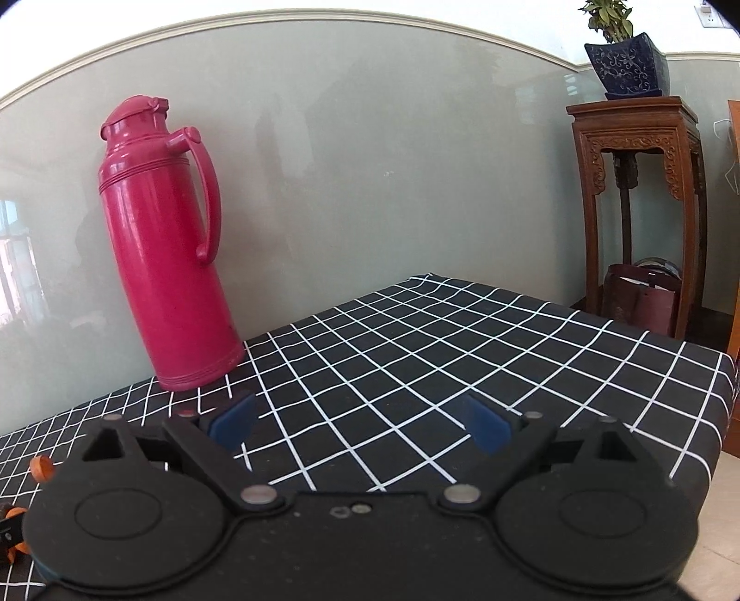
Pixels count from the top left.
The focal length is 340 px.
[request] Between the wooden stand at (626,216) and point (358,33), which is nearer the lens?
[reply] point (358,33)
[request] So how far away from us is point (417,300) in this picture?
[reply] roughly 51.8 centimeters
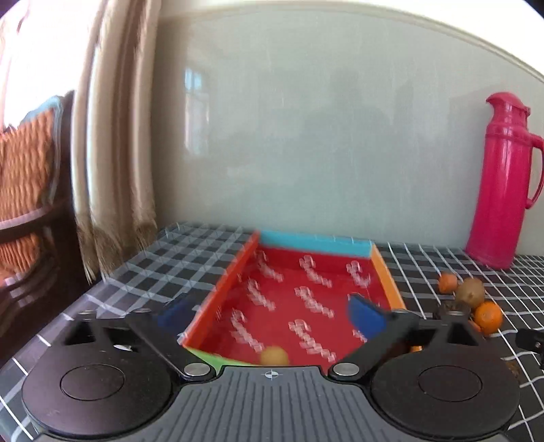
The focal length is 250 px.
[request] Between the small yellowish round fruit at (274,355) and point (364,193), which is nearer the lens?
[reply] the small yellowish round fruit at (274,355)
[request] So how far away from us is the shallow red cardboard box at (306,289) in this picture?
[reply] roughly 32.9 centimeters
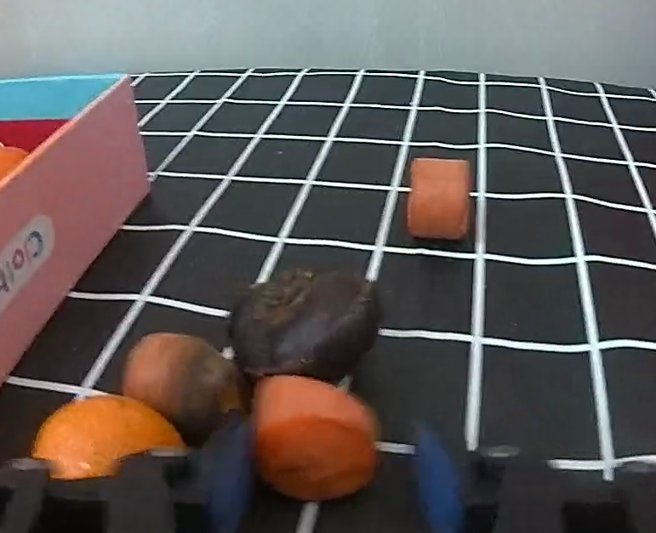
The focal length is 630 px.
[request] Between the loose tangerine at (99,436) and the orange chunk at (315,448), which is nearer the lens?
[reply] the loose tangerine
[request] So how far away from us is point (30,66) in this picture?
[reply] roughly 49.7 centimeters
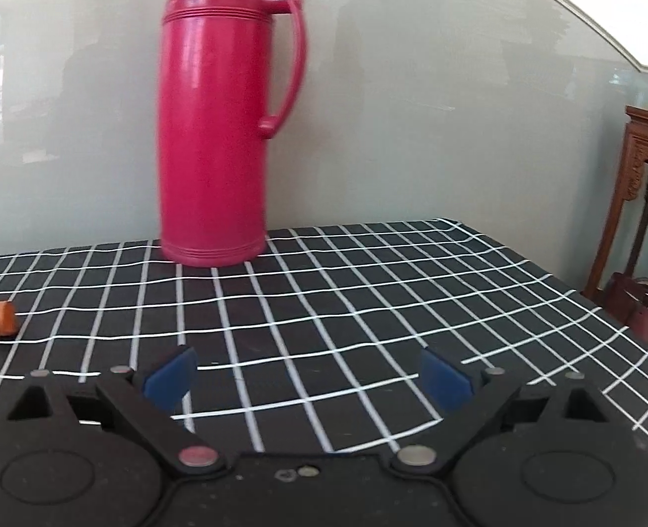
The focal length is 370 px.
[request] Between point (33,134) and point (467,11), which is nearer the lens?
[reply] point (33,134)
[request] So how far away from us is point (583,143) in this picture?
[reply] roughly 74.5 centimeters
